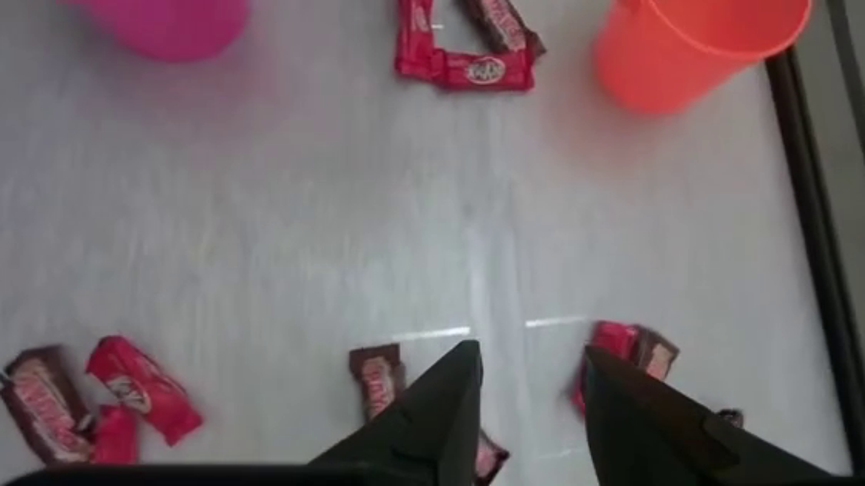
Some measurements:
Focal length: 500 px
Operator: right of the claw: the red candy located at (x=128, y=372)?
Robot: No
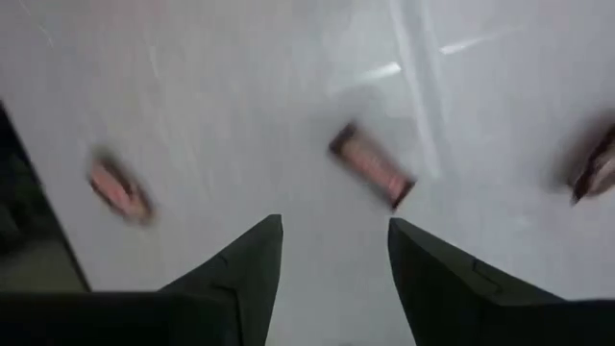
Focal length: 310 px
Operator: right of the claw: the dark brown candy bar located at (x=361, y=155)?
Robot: Yes
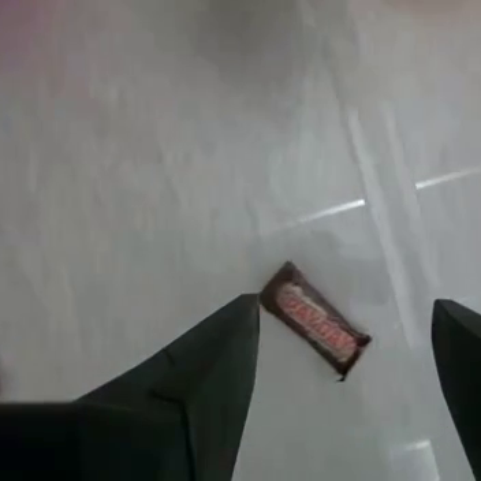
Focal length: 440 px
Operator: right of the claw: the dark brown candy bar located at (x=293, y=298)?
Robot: No
